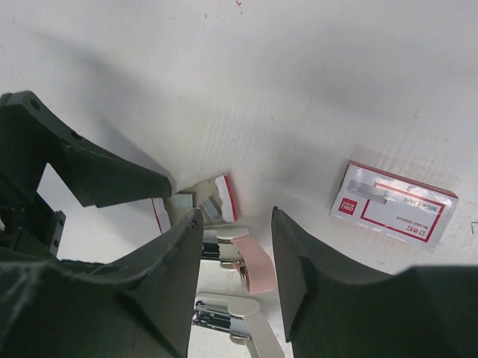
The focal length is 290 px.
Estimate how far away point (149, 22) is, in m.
0.246
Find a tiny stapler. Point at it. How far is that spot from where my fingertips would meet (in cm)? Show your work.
Where the fingertips would meet: at (237, 215), depth ~ 14.9 cm
Tiny stapler: at (236, 316), depth ~ 23.6 cm
Forward = object depth - fingertip depth = 23.6 - 14.9 = 8.7 cm
Right of the fingertips ~ -0.2 cm
Down from the fingertips ~ 9.3 cm
Straight-line distance = sqrt(forward**2 + right**2 + down**2) = sqrt(8.7**2 + (-0.2)**2 + 9.3**2) = 12.7 cm
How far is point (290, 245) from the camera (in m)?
0.098
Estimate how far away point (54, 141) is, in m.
0.202
